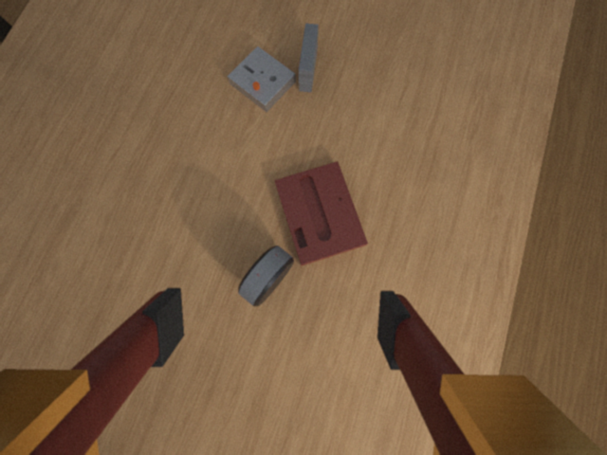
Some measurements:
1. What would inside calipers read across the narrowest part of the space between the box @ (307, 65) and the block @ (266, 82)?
0.8 cm
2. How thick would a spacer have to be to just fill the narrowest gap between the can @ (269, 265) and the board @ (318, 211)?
1.2 cm
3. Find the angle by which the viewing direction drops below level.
78°
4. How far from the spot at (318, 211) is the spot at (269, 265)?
13.3 cm
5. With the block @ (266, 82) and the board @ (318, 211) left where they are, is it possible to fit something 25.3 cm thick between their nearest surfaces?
no
